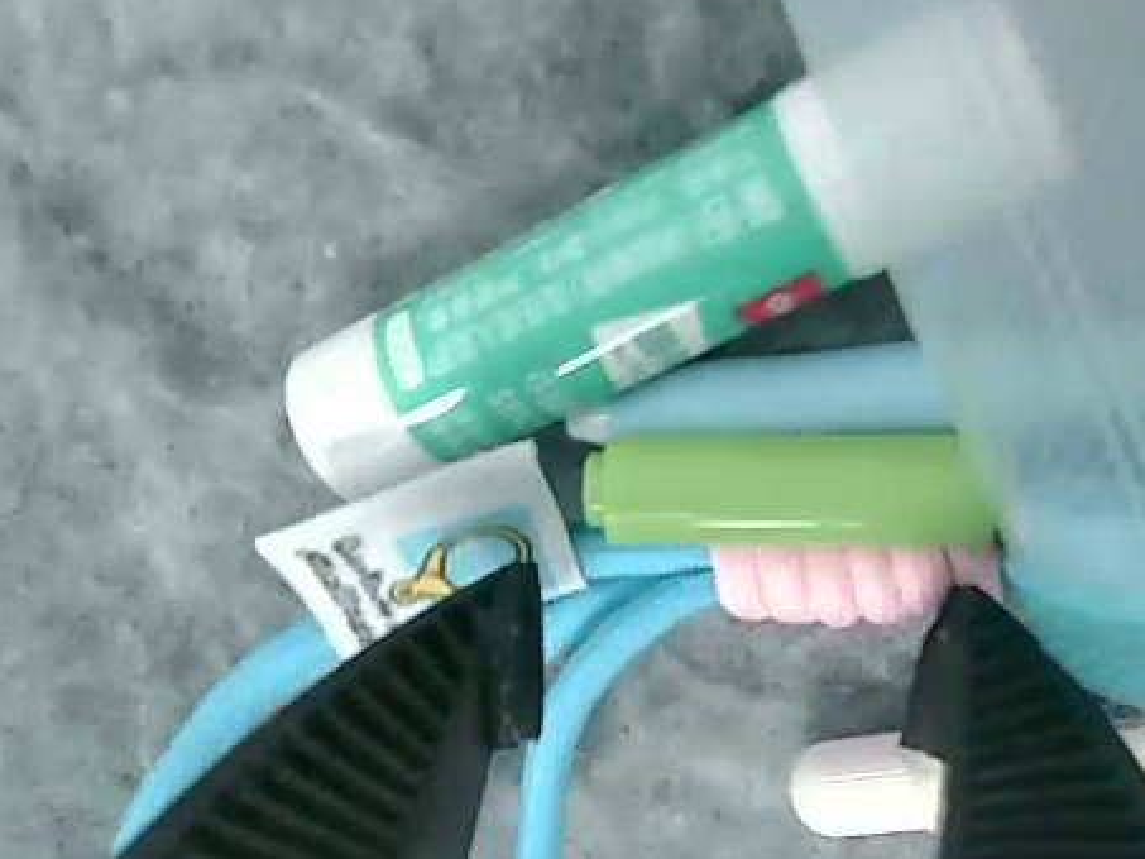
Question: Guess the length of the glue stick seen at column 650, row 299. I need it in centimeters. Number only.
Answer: 9.1

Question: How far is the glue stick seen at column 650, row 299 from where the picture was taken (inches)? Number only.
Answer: 4.6

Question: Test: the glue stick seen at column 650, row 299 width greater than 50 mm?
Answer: no

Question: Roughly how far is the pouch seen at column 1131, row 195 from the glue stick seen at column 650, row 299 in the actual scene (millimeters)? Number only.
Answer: 50

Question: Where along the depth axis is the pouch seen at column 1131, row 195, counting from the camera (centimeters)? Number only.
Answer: 11.6

